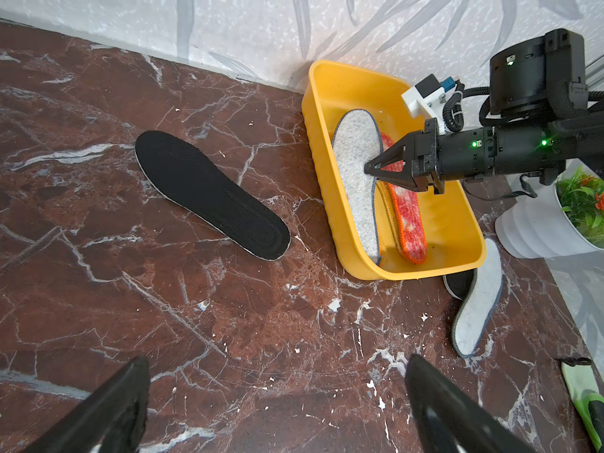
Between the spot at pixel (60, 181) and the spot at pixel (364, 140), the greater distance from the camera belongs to the spot at pixel (364, 140).
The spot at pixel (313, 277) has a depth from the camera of 355 millimetres.
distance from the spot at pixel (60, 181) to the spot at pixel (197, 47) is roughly 298 millimetres
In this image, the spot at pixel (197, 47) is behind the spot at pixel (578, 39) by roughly 152 millimetres.
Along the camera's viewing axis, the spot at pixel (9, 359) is 198 millimetres out.
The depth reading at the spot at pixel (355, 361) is 336 millimetres.
